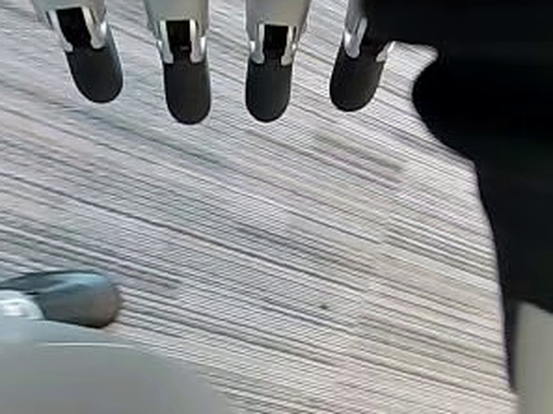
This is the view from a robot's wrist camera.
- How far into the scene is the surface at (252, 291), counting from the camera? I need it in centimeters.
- 59.5 centimeters.
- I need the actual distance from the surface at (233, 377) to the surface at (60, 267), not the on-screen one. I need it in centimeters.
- 20.3 centimeters.
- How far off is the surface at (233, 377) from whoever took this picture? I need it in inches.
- 23.2 inches.
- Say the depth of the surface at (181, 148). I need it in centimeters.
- 57.7 centimeters.
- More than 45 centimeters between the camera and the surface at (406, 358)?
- Yep.
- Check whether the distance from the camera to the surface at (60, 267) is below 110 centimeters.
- Yep.
